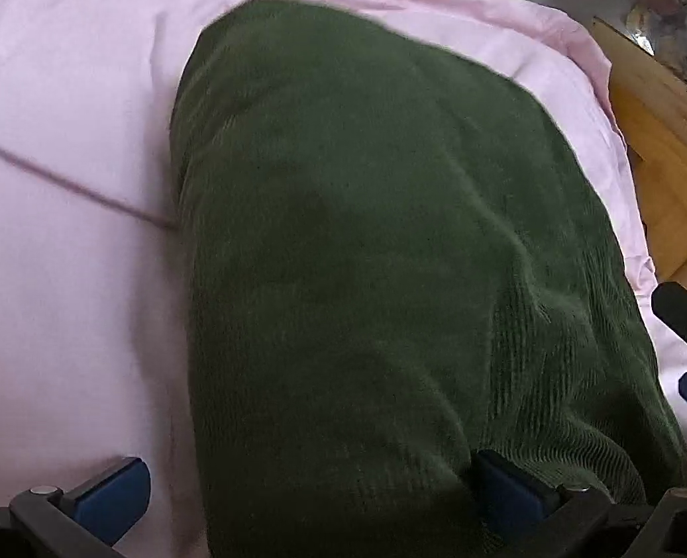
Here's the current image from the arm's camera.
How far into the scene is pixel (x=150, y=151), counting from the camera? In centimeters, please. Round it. roughly 24 centimeters
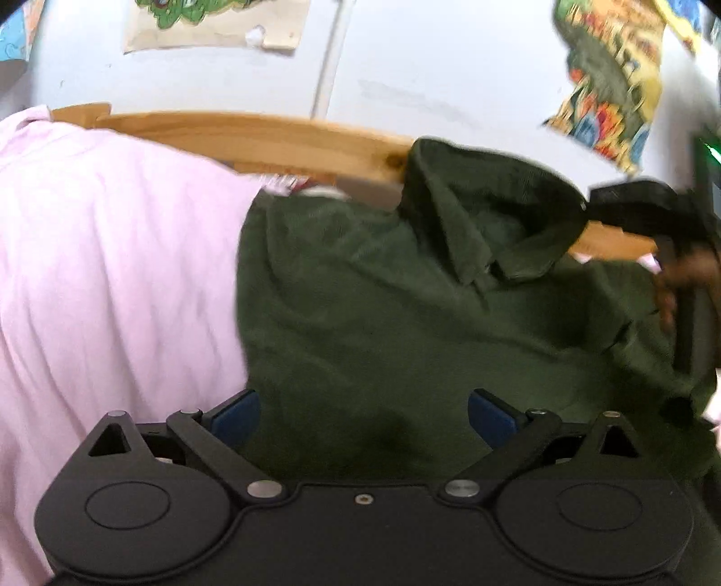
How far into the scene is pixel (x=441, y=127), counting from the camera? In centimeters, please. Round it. roughly 39 centimeters
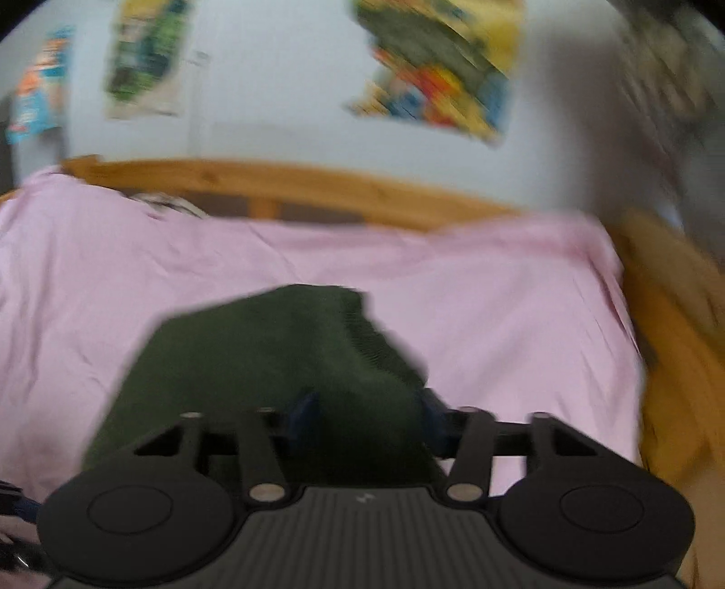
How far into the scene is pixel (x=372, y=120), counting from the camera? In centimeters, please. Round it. roughly 47 centimeters
